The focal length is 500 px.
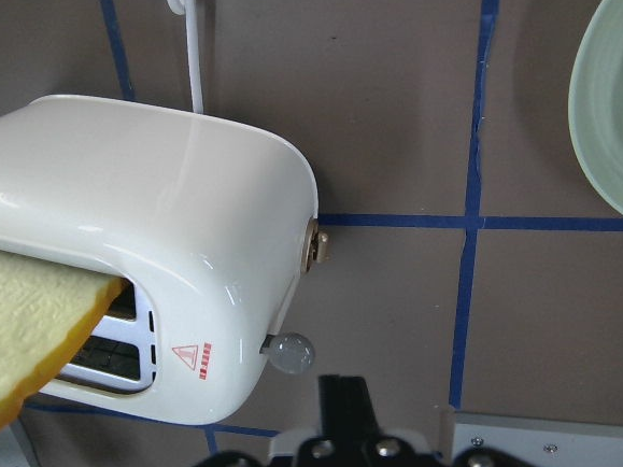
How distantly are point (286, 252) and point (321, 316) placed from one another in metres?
0.144

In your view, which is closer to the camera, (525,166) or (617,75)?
(617,75)

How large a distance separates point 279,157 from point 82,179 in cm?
11.6

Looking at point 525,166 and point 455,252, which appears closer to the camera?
point 525,166

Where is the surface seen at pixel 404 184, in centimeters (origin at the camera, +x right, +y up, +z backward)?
(6.5, 3.5, -35.0)

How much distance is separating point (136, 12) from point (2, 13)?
0.346ft

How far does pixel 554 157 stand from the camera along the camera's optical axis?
0.321 meters

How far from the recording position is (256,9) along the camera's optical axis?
0.312 metres

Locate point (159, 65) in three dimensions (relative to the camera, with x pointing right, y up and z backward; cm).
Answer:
(-10.6, 11.7, -34.3)

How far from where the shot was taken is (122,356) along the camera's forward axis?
0.265m

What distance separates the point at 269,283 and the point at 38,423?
476mm

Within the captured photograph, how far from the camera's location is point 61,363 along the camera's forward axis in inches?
8.55

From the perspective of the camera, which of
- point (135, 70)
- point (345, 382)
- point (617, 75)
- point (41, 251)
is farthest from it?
point (135, 70)

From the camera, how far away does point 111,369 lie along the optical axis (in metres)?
0.271

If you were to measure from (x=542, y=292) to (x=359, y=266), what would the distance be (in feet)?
0.446

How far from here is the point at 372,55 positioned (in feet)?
1.024

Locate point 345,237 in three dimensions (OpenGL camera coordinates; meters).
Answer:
(0.026, -0.003, -0.379)

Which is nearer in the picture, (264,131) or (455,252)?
(264,131)

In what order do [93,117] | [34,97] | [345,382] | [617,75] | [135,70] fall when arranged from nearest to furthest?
[345,382], [617,75], [93,117], [135,70], [34,97]

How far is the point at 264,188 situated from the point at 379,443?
0.621ft

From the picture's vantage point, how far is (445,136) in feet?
1.076

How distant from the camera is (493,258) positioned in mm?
365

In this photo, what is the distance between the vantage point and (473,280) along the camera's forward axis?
14.81 inches
